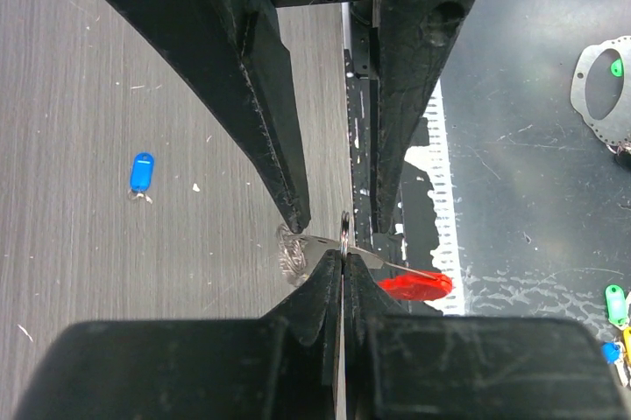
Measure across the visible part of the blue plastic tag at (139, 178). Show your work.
Physical size ≈ 5.2 cm
Edge pixels: (137, 194), (145, 152)
Size in the image = √((145 − 137)² + (194 − 152)²) = 43 px
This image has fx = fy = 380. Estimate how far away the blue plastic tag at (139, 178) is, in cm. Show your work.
Depth = focal length × physical size / size in the image = 380 × 5.2 / 43 = 46.0 cm
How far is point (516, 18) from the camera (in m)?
0.542
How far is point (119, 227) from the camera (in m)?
0.444
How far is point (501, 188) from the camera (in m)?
0.493
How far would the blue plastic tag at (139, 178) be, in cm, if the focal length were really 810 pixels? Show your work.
Depth = focal length × physical size / size in the image = 810 × 5.2 / 43 = 98.0 cm
